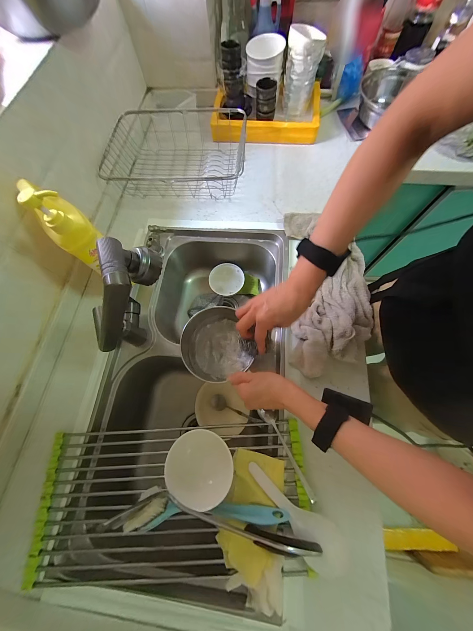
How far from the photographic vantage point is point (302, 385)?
17.55 inches

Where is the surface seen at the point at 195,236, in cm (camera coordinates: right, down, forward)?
(-11.6, -22.2, 59.0)

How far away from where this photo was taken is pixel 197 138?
677mm

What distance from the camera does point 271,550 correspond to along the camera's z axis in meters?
0.311

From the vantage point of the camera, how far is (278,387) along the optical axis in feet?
1.086

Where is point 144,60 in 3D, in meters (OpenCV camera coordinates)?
(-0.299, -0.831, 0.687)

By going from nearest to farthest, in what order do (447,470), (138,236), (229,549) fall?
(447,470), (229,549), (138,236)

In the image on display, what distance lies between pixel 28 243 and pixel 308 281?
525 millimetres

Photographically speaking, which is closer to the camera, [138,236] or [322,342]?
[322,342]

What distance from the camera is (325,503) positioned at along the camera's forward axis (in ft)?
1.196

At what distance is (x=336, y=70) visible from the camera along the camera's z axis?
29.14 inches

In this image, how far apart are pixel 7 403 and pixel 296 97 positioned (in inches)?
40.10

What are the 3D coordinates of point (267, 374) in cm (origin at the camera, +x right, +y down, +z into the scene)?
(5.1, 9.8, 35.0)

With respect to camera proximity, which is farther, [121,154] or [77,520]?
[121,154]

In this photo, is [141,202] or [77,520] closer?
[77,520]

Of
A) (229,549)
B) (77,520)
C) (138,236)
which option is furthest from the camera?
(138,236)

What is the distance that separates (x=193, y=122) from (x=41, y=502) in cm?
98.7

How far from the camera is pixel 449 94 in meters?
0.179

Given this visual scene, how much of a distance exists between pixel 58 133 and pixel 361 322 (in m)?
0.774

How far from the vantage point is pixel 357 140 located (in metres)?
0.659

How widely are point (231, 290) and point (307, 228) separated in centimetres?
26.8

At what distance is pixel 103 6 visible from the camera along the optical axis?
0.543m

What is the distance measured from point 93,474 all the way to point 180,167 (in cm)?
82.5
